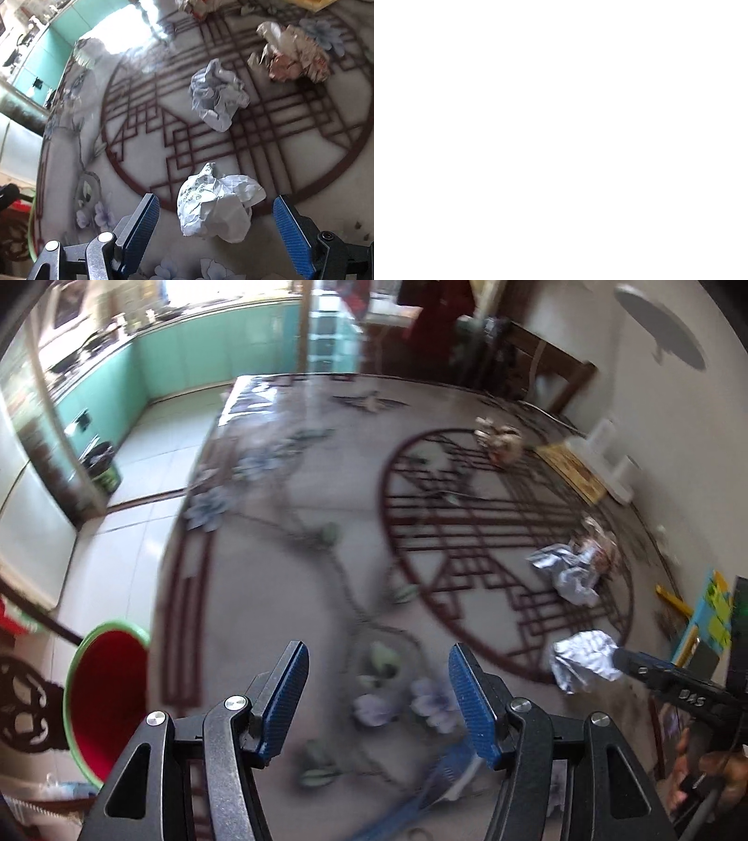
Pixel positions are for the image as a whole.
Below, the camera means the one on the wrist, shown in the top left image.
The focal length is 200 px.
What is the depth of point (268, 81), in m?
0.226
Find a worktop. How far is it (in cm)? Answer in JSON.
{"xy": [365, 182], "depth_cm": 15.2}
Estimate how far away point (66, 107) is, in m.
0.353
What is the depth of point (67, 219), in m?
0.236
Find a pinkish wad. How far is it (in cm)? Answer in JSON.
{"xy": [293, 54], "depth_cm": 17.7}
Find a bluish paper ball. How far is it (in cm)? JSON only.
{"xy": [217, 93], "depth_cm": 17.5}
